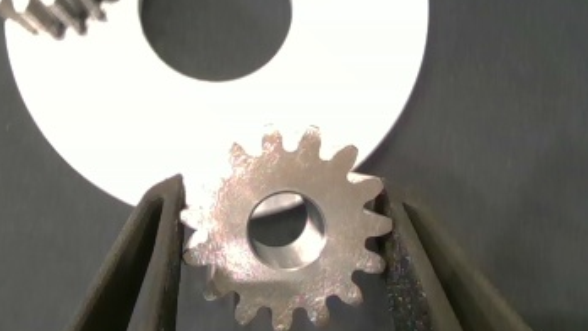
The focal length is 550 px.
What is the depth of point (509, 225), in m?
0.184
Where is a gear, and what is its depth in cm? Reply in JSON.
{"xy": [284, 279], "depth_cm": 10.8}
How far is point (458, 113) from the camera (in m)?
0.185
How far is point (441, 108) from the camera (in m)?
0.185
